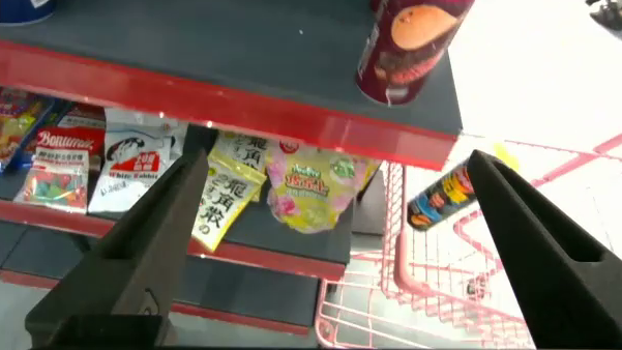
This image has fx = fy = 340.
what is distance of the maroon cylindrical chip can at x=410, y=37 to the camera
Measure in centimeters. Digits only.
26.2

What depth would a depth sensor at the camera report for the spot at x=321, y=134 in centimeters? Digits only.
32.2

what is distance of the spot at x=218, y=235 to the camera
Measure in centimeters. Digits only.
63.6

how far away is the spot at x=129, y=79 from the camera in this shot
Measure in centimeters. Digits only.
29.7

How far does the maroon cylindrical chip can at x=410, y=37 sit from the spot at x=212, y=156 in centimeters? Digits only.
54.4

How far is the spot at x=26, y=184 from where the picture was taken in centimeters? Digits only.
63.5

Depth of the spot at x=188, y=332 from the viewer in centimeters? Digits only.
101.5

